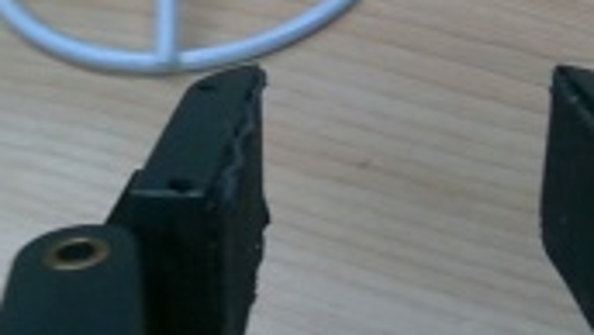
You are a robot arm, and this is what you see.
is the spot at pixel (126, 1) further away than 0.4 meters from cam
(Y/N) N
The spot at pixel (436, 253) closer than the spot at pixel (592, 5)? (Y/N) Y
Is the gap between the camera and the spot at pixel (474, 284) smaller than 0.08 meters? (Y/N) N
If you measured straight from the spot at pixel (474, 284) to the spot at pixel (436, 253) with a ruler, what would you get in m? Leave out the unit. 0.010
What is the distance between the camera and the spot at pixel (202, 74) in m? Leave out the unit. 0.203
